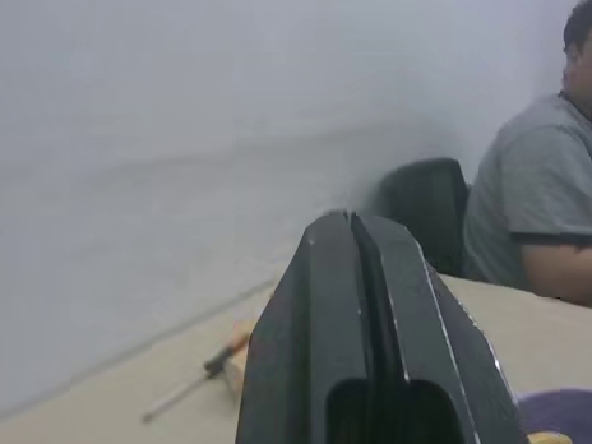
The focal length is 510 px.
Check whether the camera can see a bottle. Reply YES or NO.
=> NO
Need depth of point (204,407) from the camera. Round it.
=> 54cm
